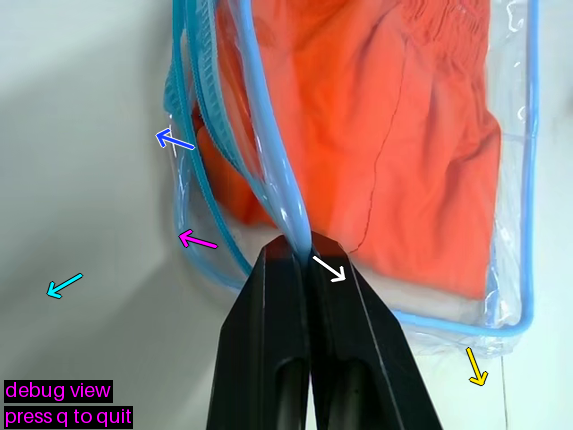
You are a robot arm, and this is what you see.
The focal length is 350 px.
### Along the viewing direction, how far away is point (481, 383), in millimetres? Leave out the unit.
170

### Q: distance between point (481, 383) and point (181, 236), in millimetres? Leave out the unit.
160

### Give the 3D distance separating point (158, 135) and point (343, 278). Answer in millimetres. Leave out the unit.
80

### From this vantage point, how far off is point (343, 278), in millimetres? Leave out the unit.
71

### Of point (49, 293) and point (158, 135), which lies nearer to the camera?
point (49, 293)

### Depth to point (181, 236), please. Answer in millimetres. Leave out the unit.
113

